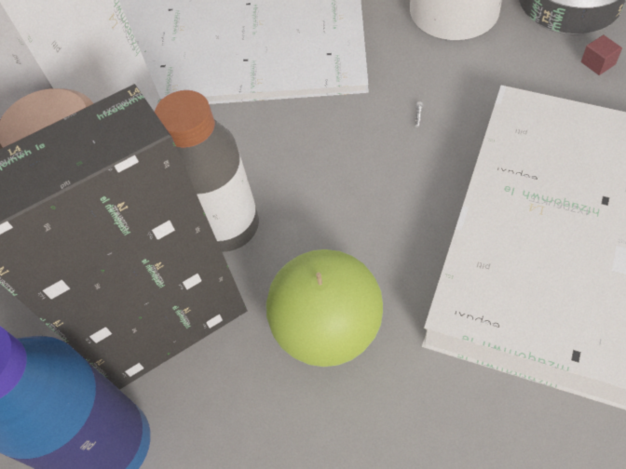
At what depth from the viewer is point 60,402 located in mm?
290

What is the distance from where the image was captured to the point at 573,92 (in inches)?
19.29

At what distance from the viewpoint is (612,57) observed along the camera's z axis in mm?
486

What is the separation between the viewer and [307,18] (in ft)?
1.785

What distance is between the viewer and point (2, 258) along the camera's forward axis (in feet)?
0.889

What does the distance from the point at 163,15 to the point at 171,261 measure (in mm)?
305

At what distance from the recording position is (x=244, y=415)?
0.387 meters

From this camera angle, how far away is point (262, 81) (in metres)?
0.512

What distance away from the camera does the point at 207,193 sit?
388mm

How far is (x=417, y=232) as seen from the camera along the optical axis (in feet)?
1.443

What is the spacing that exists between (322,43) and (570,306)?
0.287 m

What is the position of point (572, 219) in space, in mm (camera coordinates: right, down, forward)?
(161, -10, 399)

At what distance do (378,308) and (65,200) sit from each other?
0.583ft

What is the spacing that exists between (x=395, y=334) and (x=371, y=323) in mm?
48

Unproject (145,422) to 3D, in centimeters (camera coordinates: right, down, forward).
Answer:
(-9.6, 10.9, 38.4)

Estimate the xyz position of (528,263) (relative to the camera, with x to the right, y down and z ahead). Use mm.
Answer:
(129, 18, 387)
